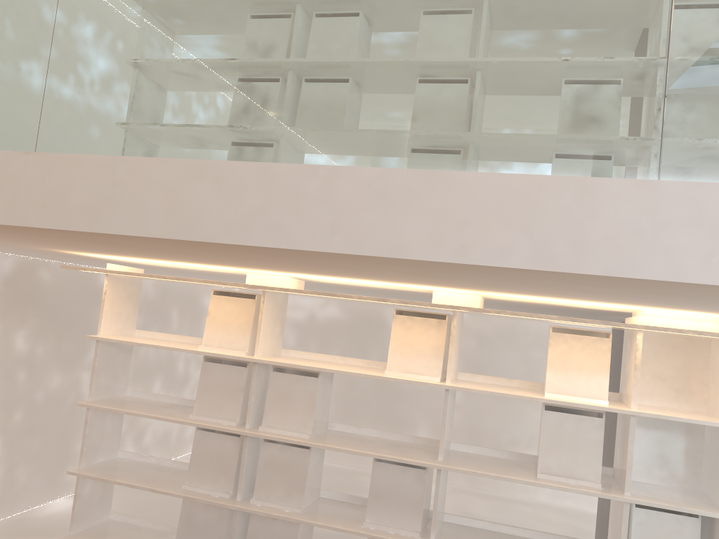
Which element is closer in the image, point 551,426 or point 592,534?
point 551,426

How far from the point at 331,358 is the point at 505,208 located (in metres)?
1.82

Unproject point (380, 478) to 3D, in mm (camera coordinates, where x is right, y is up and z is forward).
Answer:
(94, -921, 2746)

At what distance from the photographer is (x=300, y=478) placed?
9.30 ft

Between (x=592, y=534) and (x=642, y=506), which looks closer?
(x=642, y=506)

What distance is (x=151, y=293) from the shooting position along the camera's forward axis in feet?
18.9

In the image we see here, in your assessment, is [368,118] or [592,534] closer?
[368,118]

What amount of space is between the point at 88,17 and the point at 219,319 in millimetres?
1493

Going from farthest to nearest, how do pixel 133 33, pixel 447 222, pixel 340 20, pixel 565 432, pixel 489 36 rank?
pixel 565 432, pixel 133 33, pixel 340 20, pixel 489 36, pixel 447 222

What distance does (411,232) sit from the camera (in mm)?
1510

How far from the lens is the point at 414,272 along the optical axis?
1.90 metres

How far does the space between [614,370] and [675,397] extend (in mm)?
1609

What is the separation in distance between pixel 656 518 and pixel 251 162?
2.09 m

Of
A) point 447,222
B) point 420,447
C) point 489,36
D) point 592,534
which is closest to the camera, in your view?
point 447,222

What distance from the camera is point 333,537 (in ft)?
15.3

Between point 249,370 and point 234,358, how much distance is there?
0.54 ft

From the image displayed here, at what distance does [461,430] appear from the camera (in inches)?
261

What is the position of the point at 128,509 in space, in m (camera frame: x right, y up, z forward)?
(-1.78, -1.85, 4.79)

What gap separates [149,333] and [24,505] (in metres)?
2.17

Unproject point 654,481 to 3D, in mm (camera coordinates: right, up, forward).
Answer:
(1261, -907, 2667)

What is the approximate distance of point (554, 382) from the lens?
2584 mm

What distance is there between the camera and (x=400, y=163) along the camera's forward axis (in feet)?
5.41

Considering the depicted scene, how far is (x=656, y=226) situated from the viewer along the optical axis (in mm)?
1368
